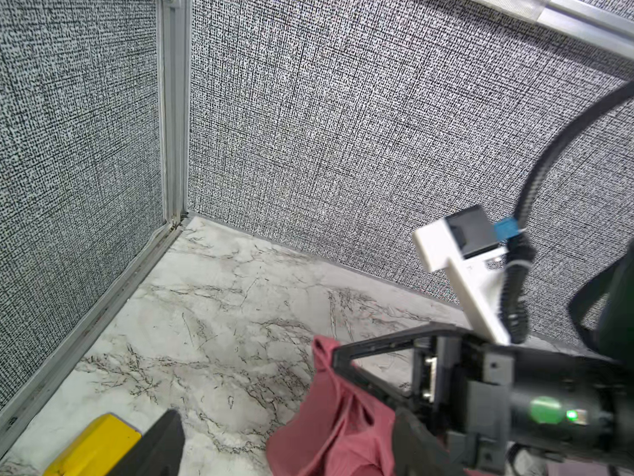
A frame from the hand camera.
how much further forward from fingertips to the dark dusty-rose cloth at (330, 450)
Round it. That'd be 8 cm.
Gripper needs to face the dark dusty-rose cloth at (330, 450). What's the shift across and up/down? Round it. The offset is 4 cm right and 14 cm down.
